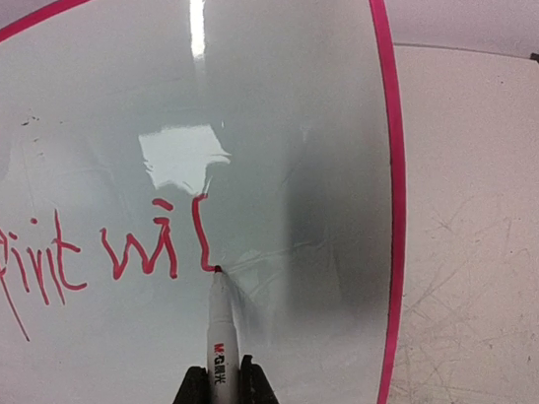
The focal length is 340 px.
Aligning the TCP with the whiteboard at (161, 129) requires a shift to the left.
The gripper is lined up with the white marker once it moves 2 mm to the left and 9 mm up.
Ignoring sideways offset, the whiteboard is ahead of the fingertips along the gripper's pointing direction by 68 mm.
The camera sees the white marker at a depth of 88 mm.
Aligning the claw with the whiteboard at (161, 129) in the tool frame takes 26 mm to the left and 58 mm up.
